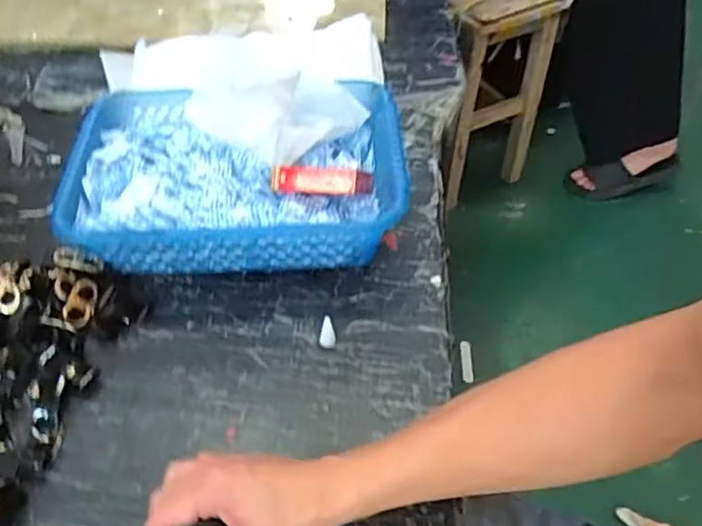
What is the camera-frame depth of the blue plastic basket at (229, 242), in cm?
65.1
